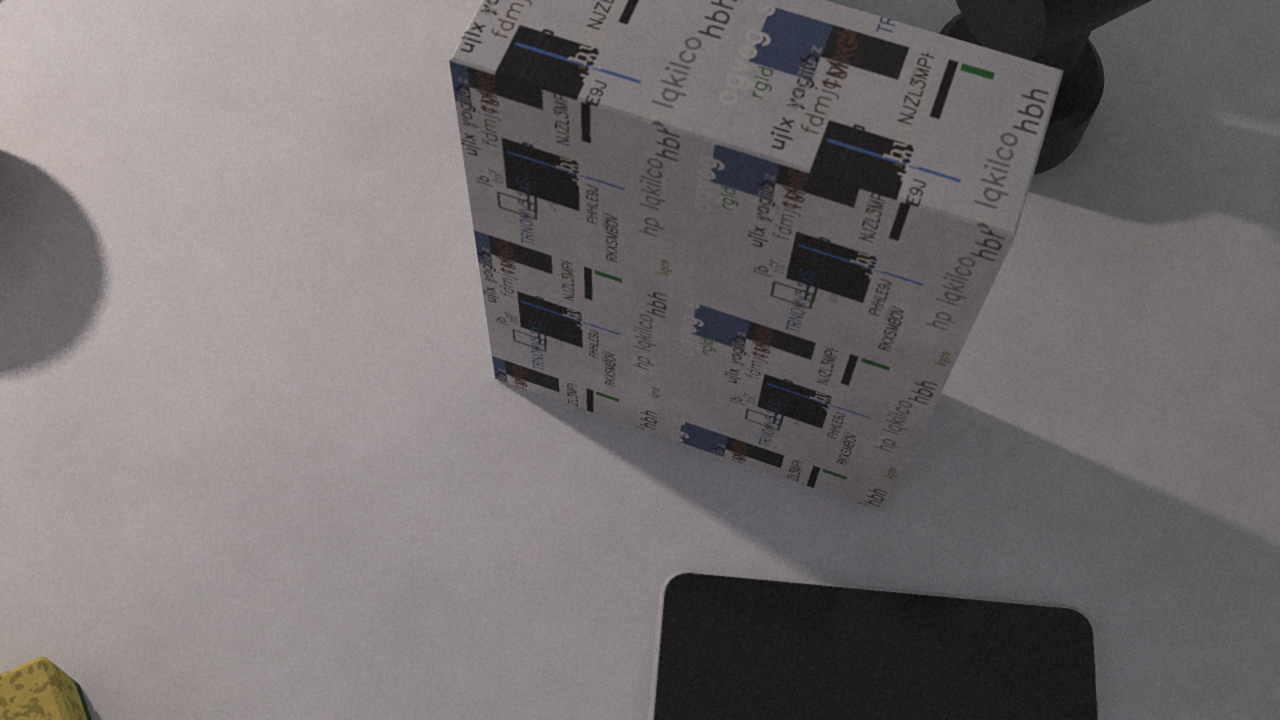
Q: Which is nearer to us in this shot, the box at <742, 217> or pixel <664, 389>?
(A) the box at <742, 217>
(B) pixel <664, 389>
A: (A) the box at <742, 217>
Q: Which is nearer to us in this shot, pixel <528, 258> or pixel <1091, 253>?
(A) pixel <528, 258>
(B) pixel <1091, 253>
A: (A) pixel <528, 258>
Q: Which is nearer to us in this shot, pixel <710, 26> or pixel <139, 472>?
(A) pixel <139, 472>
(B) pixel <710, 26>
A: (B) pixel <710, 26>
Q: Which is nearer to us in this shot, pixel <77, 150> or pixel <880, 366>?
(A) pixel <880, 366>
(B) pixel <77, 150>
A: (A) pixel <880, 366>
